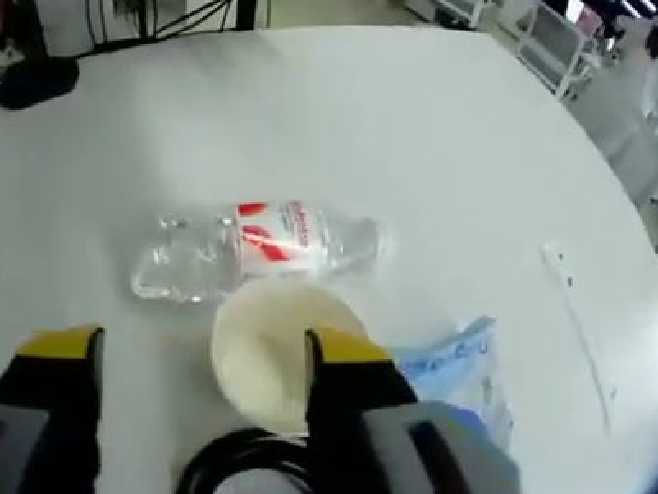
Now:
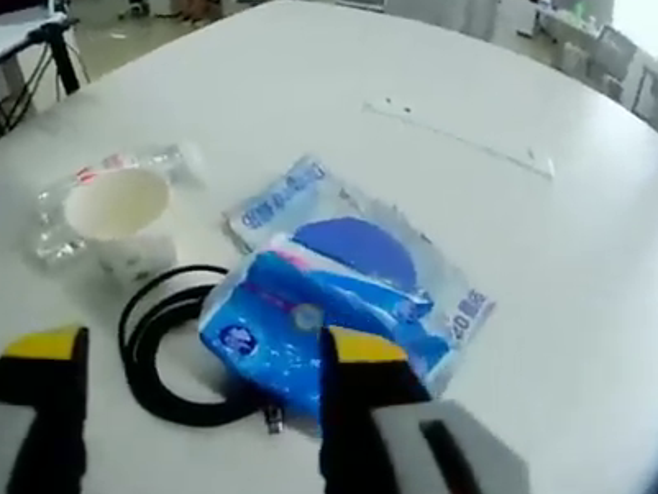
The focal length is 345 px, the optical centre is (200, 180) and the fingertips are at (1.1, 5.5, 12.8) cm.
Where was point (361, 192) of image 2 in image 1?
[500, 388]
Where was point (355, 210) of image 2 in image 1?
[483, 406]
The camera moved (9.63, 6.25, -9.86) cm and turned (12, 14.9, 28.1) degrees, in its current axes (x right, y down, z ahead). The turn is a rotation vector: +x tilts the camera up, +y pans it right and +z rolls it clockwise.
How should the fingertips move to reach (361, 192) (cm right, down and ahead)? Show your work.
In image 1: (500, 388)
Lens distortion: too large to triangulate
Depth: about 28.0 cm
Right of the camera: about 14.2 cm
Down from the camera: about 1.1 cm
Offset = (right, down, depth) - fingertips = (14.2, 1.1, 28.0) - (1.1, 5.5, 12.8) = (13.1, -4.4, 15.2) cm
Between the fingers? no
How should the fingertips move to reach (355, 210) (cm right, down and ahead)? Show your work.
In image 1: (483, 406)
Lens distortion: too large to triangulate
Depth: about 26.9 cm
Right of the camera: about 13.0 cm
Down from the camera: about 2.6 cm
Offset = (right, down, depth) - fingertips = (13.0, 2.6, 26.9) - (1.1, 5.5, 12.8) = (11.9, -2.9, 14.1) cm
Between the fingers? no
